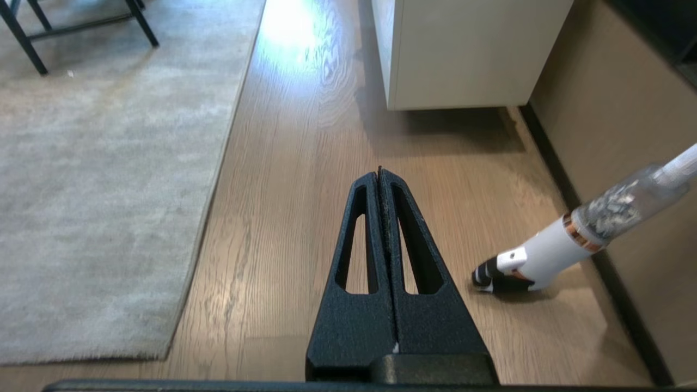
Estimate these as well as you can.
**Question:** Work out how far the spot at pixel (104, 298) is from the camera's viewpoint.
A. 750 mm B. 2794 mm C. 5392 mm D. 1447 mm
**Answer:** A

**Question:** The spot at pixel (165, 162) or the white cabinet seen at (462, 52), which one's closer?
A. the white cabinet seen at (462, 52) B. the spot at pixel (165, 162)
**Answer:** A

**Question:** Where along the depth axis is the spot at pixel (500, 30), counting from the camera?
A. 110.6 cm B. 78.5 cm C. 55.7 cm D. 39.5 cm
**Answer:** B

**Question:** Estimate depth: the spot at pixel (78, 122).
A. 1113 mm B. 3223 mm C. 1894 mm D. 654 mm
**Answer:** A

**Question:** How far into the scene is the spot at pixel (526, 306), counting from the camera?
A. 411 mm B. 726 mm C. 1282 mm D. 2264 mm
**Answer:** B

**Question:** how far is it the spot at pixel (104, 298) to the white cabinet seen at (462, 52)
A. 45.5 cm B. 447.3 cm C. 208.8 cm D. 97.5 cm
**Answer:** D

